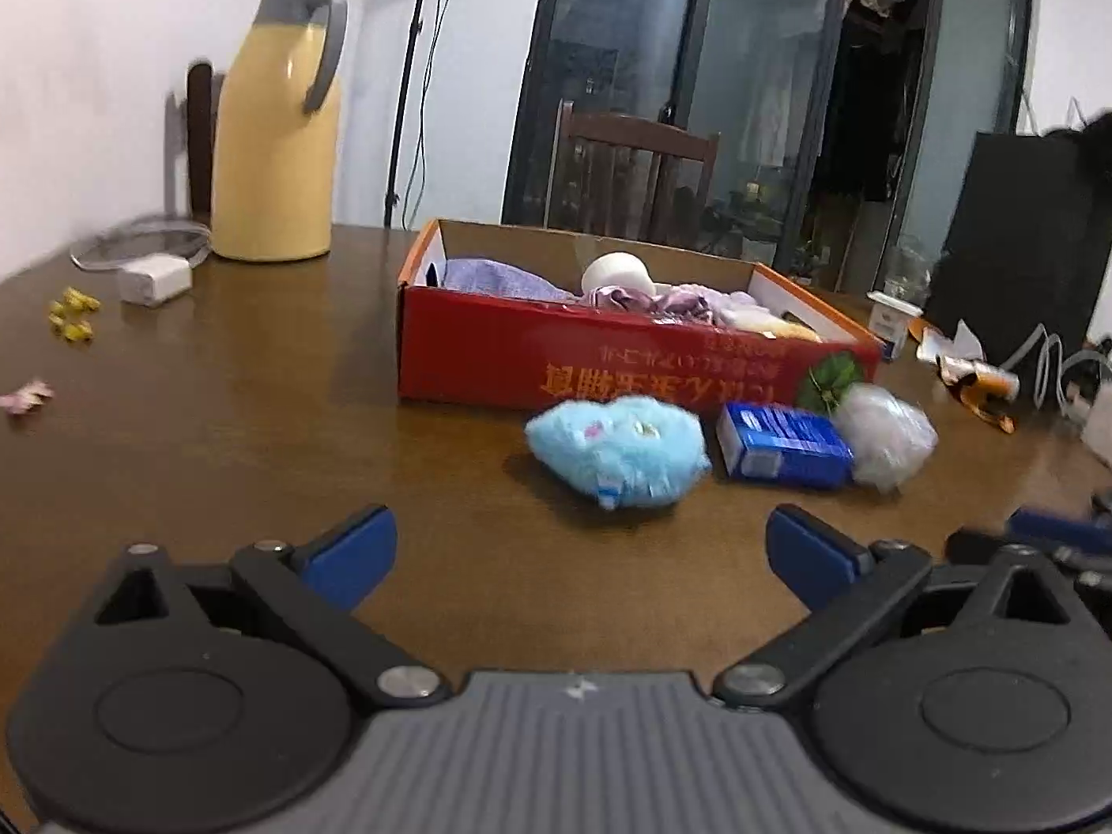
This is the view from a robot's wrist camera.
**Tell me how far it is between the red cardboard box seen at (509, 350) and the yellow thermos jug seen at (275, 121).**
roughly 0.380 meters

**Tell me how far it is between the blue tissue pack seen at (782, 444) and the light blue plush toy seen at (618, 441).**
roughly 0.107 meters

**Quick question, how long is the light blue plush toy seen at (618, 441)?**
roughly 0.085 meters

